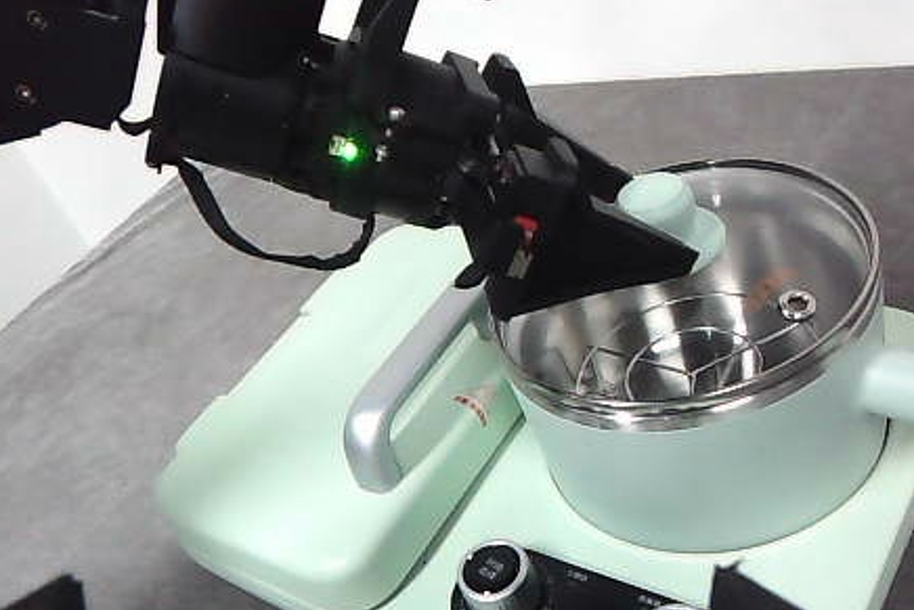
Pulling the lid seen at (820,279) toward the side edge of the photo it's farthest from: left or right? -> left
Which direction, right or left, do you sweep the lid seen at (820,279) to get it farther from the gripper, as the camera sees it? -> right
